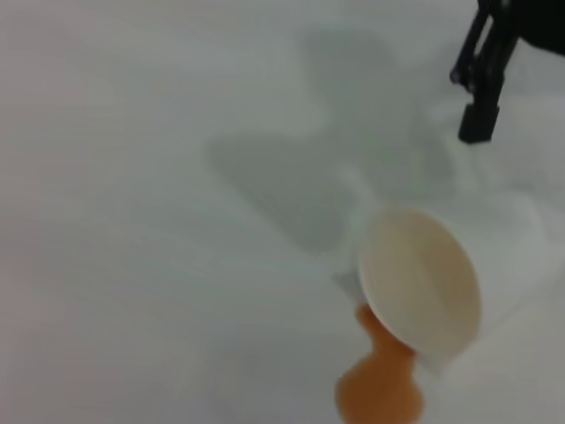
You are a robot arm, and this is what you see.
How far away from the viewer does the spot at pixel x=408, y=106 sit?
519 millimetres.

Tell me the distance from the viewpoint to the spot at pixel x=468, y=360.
367 millimetres.

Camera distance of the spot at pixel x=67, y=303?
375 millimetres.

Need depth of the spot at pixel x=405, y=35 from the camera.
585 millimetres.

